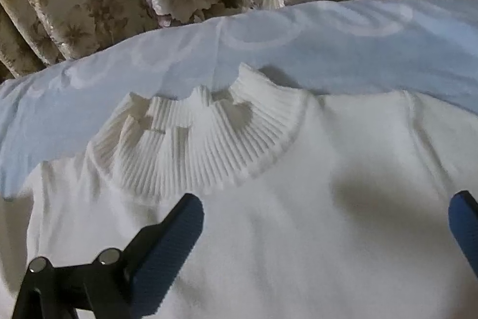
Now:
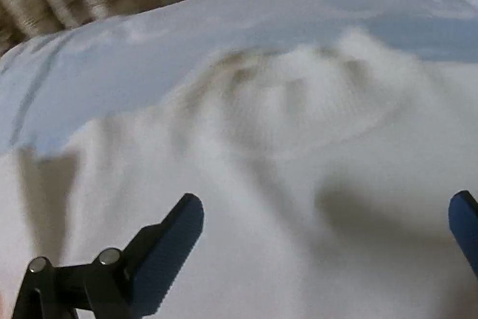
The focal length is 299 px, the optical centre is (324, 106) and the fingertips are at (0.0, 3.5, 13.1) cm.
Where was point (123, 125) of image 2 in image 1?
[60, 170]
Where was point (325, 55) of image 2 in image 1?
[218, 98]
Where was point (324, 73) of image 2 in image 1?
[210, 119]
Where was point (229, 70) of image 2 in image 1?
[135, 116]
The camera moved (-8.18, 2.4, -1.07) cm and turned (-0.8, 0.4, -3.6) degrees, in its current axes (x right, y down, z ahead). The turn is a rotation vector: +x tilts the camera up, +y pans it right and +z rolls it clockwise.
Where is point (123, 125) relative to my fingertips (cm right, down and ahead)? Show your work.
In image 1: (60, 170)
Lens distortion: too large to triangulate
Depth ≈ 18.6 cm
Right of the camera ≈ -15.0 cm
Down from the camera ≈ 1.4 cm
From the fingertips = (right, down, depth) - fingertips = (-15.0, 1.4, 18.6) - (0.0, 3.5, 13.1) = (-15.0, -2.1, 5.5) cm
Between the fingers? no
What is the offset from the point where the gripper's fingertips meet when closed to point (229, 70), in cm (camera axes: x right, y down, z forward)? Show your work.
In image 1: (135, 116)
Lens distortion: too large to triangulate
Depth ≈ 20.9 cm
Right of the camera ≈ -6.9 cm
Down from the camera ≈ -2.6 cm
From the fingertips = (right, down, depth) - fingertips = (-6.9, -2.6, 20.9) - (0.0, 3.5, 13.1) = (-6.9, -6.1, 7.8) cm
Between the fingers? no
